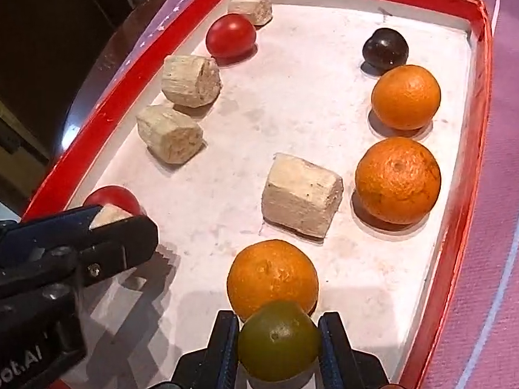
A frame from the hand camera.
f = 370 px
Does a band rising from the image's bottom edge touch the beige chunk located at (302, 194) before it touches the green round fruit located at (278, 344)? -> no
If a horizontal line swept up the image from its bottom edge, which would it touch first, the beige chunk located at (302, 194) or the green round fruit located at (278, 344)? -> the green round fruit
